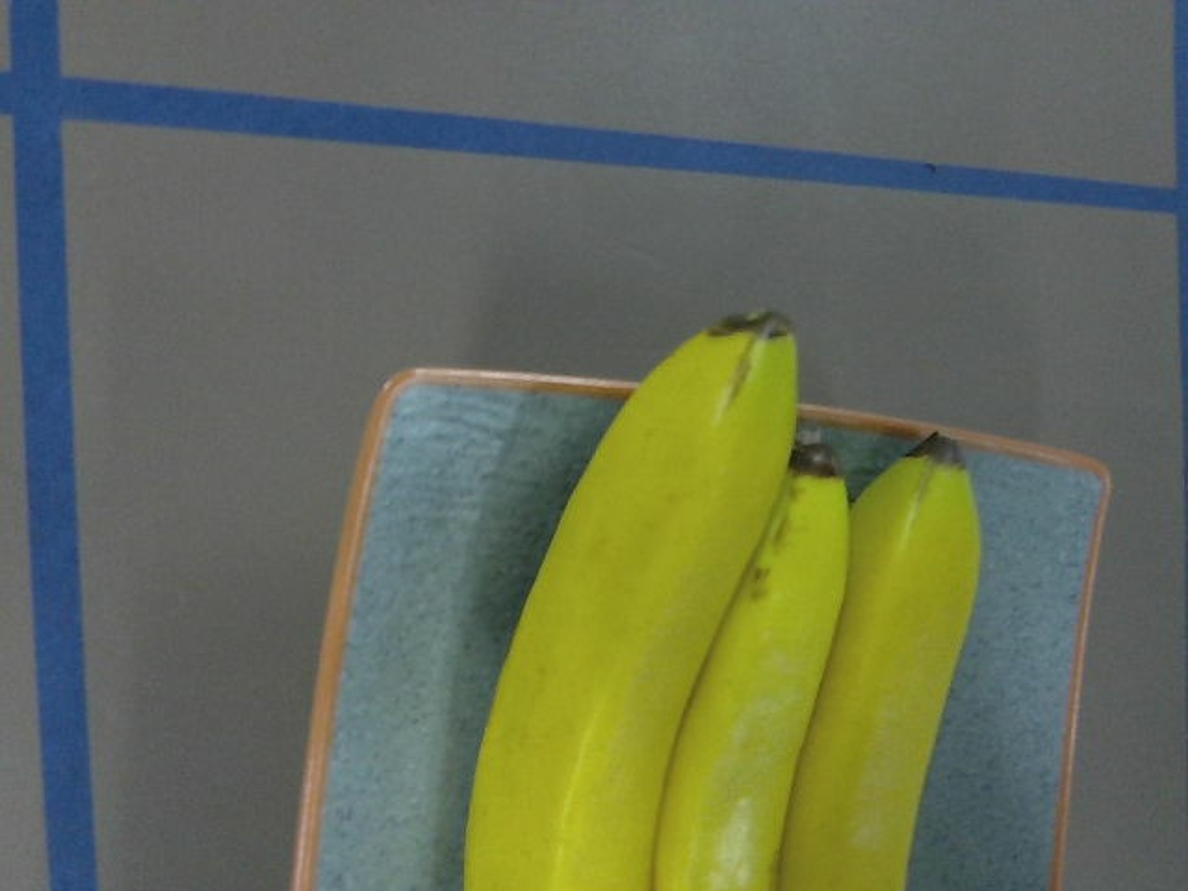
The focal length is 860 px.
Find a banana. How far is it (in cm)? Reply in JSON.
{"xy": [658, 533], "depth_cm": 16.0}
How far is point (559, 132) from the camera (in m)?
0.25
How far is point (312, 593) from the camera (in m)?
0.23
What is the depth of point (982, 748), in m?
0.25
